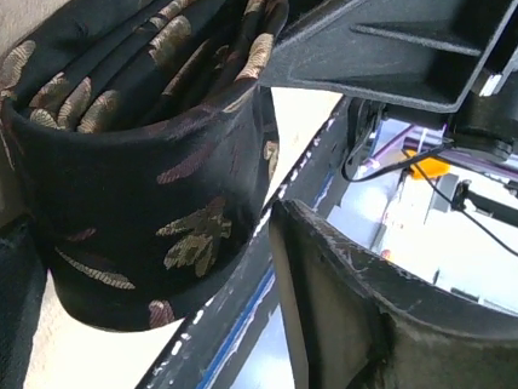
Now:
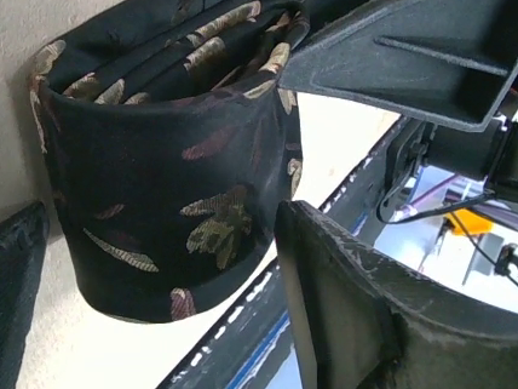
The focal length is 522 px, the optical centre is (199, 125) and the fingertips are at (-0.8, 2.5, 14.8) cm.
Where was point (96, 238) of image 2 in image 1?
[69, 258]
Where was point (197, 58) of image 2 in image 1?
[162, 42]
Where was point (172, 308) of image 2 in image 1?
[151, 318]
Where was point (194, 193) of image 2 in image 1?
[170, 212]
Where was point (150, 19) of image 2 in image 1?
[117, 5]
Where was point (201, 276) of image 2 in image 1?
[180, 287]
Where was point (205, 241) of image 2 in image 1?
[183, 256]
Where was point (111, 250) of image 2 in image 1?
[85, 270]
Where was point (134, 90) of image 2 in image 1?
[101, 87]
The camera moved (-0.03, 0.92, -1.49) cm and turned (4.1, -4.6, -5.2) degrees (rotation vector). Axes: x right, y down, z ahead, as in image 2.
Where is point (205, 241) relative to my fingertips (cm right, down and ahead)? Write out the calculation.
In image 1: (183, 256)
Lens distortion: small
Without the rotation = (183, 256) rotated by (-4.1, 4.6, 5.2) degrees = (211, 296)
Disparity in y = 296 − 241 = 55 px
Pixels from centre = 296 − 125 = 171 px
Depth = (focal length × move down − pixels from centre × move ahead) / disparity = (522 × 0.92 − 171 × (-1.49)) / 55 = (480.24 − (-254.79)) / 55 = 735.03 / 55 = 13.4 cm
Right of the camera = (x − centre x) × depth / focal length = (205 − 199) × 13.4 / 522 = 0.2 cm
Down from the camera = (y − centre y) × depth / focal length = (241 − 125) × 13.4 / 522 = 3.0 cm
From the fingertips = (right, down, depth) − fingertips = (0.2, 3.0, 13.4) − (-0.8, 2.5, 14.8) = (1.0, 0.5, -1.4) cm
Would closing now pinch that exact spot? yes
